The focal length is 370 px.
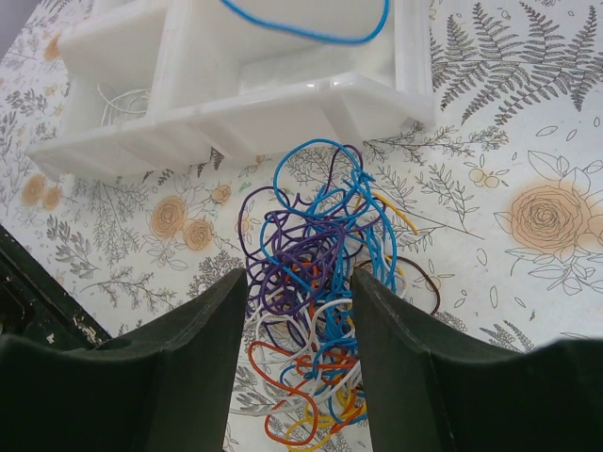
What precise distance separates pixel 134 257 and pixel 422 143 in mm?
262

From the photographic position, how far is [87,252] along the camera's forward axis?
14.14 inches

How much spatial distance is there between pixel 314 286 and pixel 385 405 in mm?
140

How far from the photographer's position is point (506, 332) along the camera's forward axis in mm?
209

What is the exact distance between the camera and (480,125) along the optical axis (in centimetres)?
24.8

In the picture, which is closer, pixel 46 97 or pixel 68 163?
pixel 68 163

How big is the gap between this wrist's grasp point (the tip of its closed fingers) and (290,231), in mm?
118

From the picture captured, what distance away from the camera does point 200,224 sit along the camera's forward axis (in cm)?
31.5

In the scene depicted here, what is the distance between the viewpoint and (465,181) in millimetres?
242

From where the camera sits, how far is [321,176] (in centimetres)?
28.4

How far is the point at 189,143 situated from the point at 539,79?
24.7 centimetres

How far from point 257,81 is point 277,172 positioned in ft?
0.36

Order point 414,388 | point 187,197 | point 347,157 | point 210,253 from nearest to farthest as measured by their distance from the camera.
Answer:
point 414,388 → point 347,157 → point 210,253 → point 187,197

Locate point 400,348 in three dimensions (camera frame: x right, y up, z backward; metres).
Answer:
(0.020, -0.024, -0.075)

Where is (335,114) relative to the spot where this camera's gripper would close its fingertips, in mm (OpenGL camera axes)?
(22, 90, -77)

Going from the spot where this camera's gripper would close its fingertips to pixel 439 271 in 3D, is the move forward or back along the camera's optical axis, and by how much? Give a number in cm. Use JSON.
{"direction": "forward", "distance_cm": 8.3}

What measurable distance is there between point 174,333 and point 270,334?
0.18 metres

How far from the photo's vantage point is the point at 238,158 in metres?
0.31

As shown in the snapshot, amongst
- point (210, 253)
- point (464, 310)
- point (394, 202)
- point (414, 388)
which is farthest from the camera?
point (210, 253)

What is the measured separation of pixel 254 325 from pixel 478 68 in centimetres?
24.4

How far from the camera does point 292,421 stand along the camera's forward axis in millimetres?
240

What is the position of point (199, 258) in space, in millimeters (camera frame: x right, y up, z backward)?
(-85, -23, -306)

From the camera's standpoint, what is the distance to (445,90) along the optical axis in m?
0.27

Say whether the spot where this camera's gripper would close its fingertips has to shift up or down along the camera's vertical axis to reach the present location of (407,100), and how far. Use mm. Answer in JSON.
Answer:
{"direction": "up", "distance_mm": 97}

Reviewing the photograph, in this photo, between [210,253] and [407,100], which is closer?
[407,100]

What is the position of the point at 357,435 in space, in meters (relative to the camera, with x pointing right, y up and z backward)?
(0.034, -0.125, -0.223)

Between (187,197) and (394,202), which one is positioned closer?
(394,202)
